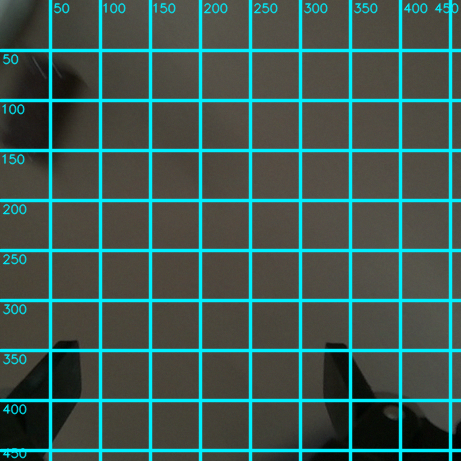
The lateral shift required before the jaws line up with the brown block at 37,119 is 10.8 centimeters to the left.
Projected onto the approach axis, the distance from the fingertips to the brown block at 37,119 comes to 10.1 centimeters.
